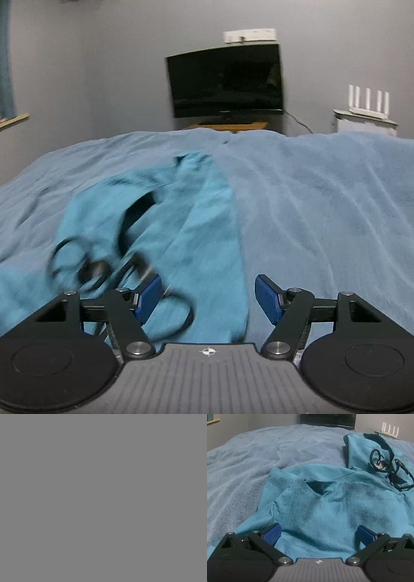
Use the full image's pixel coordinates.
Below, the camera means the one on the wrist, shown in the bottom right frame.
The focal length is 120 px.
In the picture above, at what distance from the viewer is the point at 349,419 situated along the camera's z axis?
1.295 metres

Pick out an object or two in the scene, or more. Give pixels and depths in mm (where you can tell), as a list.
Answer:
- pale blue fleece blanket (229,475): 240 mm
- rumpled teal cotton garment (347,506)
- black drawstring (398,466)

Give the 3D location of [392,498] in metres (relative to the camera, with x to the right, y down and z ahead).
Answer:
(0.158, 0.002, 0.185)

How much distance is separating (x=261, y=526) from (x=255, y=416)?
235.5cm

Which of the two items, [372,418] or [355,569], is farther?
[372,418]

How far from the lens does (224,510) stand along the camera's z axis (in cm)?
15.4

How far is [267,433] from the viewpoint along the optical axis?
0.606 m

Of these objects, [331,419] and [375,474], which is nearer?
[375,474]

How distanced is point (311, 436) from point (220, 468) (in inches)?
16.93

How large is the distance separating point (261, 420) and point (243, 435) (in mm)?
1384

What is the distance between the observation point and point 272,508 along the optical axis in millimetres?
142

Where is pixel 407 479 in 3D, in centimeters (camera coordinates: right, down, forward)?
(26.8, -5.1, 23.9)

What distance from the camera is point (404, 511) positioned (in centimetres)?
16.7

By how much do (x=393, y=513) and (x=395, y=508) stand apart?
1.4 cm

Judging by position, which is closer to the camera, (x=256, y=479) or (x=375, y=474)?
(x=256, y=479)

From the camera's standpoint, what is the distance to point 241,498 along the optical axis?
17.4cm

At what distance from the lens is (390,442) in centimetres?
57.9

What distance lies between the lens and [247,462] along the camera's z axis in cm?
29.2
